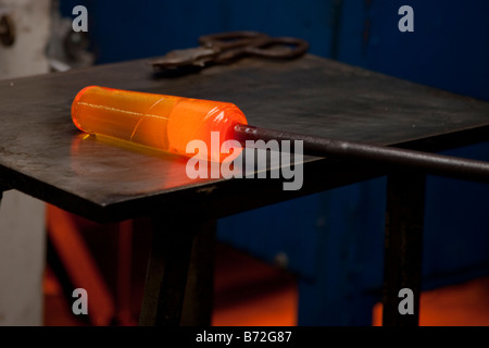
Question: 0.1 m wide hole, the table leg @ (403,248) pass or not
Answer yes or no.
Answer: Yes.

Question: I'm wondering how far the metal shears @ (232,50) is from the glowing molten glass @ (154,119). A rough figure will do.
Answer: 0.5 m.

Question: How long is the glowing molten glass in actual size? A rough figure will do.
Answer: 0.2 m.

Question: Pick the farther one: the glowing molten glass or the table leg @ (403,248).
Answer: The table leg.

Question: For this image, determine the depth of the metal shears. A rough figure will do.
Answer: 1.7 m.

